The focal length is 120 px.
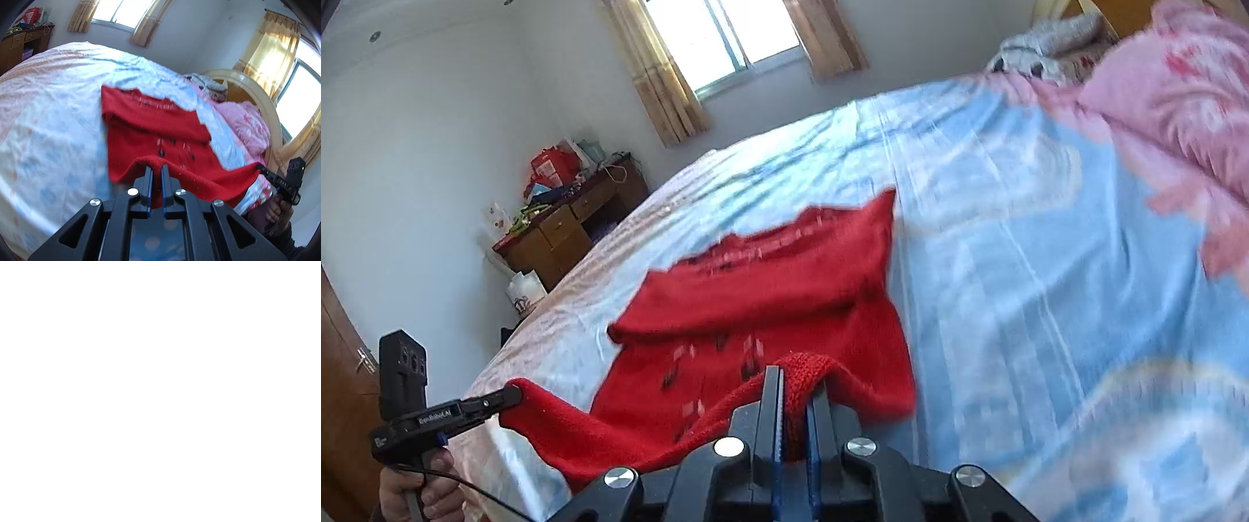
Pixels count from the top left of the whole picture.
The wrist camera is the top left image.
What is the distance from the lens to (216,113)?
0.868 m

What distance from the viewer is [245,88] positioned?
107.0 cm

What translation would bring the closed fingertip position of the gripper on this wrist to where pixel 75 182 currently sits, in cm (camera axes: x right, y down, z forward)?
(-13.0, 3.7, 2.4)

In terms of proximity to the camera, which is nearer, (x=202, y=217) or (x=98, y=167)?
(x=202, y=217)

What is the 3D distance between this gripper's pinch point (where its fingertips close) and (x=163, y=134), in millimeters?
195

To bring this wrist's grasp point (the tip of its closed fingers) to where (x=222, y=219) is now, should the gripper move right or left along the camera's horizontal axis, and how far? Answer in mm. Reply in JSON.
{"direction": "right", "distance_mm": 36}

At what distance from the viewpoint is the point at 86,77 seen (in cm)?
37.2

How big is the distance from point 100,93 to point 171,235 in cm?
41.5

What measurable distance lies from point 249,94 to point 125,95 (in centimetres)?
135.4

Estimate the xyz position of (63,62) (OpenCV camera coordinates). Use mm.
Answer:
(-425, -342, 360)

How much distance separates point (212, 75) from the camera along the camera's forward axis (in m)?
1.521

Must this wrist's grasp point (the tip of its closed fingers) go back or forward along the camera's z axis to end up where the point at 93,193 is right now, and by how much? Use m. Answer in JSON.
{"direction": "forward", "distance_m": 0.031}

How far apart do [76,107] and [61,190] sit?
20.3cm

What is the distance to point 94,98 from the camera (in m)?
0.312

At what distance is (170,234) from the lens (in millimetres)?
171

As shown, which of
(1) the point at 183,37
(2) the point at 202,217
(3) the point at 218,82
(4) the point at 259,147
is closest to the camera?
(2) the point at 202,217

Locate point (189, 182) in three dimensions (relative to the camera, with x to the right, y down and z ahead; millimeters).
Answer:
(36, 50, 126)

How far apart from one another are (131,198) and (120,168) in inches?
5.78

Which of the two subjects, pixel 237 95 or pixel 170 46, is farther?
pixel 170 46

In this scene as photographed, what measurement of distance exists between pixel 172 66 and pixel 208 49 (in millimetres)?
797

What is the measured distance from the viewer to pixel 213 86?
4.199ft

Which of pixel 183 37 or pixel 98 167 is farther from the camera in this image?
pixel 183 37

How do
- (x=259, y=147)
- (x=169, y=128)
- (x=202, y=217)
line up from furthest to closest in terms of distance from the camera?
(x=259, y=147), (x=169, y=128), (x=202, y=217)

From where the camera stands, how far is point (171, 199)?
7.2 centimetres

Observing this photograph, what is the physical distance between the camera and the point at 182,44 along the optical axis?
1.769 m

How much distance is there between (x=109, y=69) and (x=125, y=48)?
1.651 metres

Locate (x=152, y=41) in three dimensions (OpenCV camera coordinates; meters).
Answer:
(-0.077, -1.642, 1.644)
